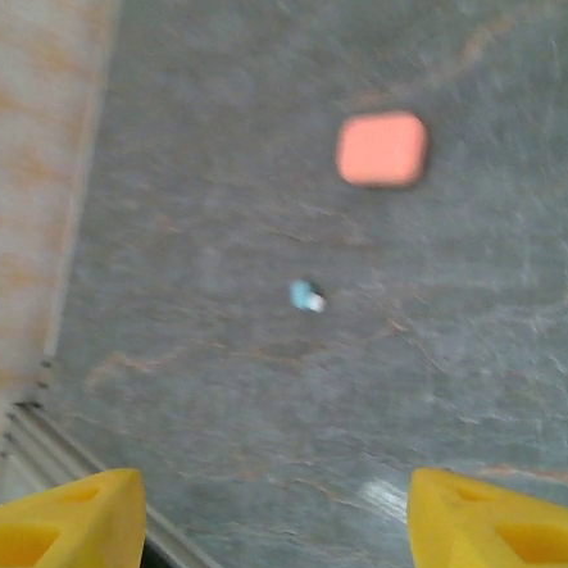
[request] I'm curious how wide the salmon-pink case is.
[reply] The salmon-pink case: about 6.1 cm.
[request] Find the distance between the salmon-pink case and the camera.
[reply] Maybe 32.4 cm.
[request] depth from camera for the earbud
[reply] 36.8 cm, roughly.
